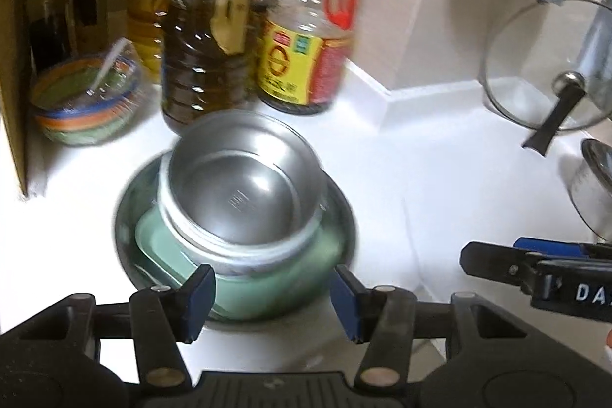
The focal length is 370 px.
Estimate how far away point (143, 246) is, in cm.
30.9
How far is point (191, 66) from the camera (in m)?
0.36
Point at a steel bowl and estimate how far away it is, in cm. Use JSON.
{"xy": [242, 183], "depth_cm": 29.9}
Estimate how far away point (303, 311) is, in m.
0.30
